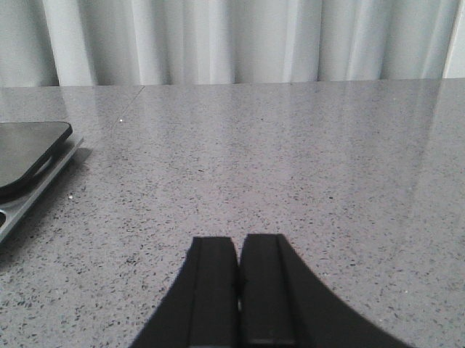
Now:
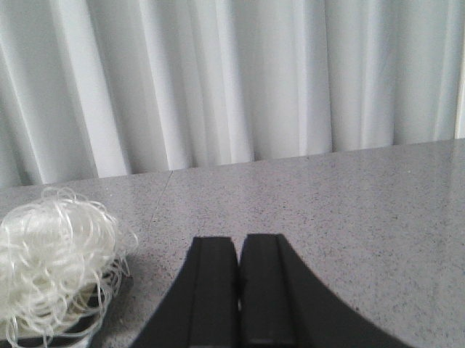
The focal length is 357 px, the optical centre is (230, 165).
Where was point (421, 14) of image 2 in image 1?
out of view
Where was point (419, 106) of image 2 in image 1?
[411, 41]
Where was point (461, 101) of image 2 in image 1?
[453, 40]
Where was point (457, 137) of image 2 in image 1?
[444, 77]
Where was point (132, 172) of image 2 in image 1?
[99, 83]
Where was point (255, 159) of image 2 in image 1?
[235, 82]
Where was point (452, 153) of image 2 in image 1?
[438, 90]
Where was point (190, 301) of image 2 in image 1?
on the gripper
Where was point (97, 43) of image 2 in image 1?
out of view
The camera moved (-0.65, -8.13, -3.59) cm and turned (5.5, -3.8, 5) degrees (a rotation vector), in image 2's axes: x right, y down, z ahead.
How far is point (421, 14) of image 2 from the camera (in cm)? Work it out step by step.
Same point in image 1: out of view, so can't triangulate
Depth by eye ≈ 64.1 cm
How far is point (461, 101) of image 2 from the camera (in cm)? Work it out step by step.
Same point in image 1: (453, 40)
Lens distortion: small
Without the rotation = (453, 40) rotated by (-5.5, 3.8, -5) degrees = (469, 53)
Disparity in y = 53 - 101 = -48 px
Pixels from centre = 53 - 165 = -112 px
Depth = (focal length · move down - pixels from centre · move ahead) / disparity = (357 · (-8.13) - (-112) · (-3.59)) / (-48) = (-2902.41 - 402.08) / (-48) = -3304.49 / (-48) = 68.8 cm
